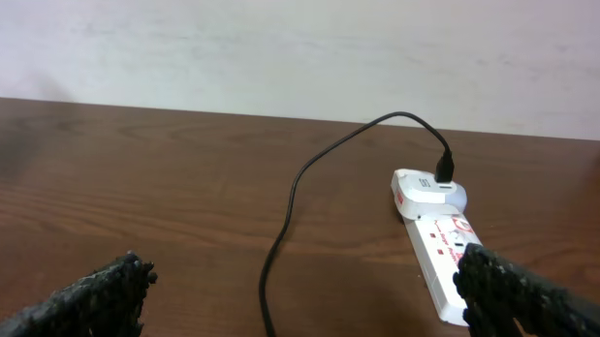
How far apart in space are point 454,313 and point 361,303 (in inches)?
2.92

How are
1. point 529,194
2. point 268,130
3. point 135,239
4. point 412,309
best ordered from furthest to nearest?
point 268,130 > point 529,194 > point 135,239 > point 412,309

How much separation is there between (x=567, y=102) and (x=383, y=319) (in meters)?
0.57

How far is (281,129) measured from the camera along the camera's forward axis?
0.57 metres

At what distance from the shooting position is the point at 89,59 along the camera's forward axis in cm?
57.2

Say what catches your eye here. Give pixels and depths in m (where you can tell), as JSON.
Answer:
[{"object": "cable", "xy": [287, 215]}, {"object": "pale wall", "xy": [275, 50], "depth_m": 0.550}, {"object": "socket", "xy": [441, 259], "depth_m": 0.289}]

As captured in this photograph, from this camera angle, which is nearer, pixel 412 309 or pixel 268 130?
pixel 412 309

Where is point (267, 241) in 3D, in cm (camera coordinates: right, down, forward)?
(-3.5, 7.7, 33.3)

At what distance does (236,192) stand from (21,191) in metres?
0.27

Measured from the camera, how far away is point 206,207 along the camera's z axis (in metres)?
0.37

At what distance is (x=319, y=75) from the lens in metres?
0.57

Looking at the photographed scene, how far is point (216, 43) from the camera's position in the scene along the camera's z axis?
0.55 metres

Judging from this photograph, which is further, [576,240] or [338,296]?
[576,240]

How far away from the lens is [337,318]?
0.26 m

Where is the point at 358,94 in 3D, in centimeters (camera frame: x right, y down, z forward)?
(10.8, -13.8, 58.6)

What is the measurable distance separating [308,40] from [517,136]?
433mm

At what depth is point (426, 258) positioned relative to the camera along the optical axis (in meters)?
0.30

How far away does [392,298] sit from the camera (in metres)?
0.28
